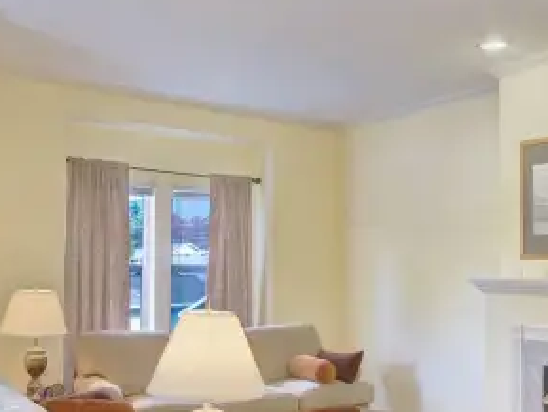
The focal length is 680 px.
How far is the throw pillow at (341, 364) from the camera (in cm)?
535.9
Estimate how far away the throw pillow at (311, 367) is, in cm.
527.3
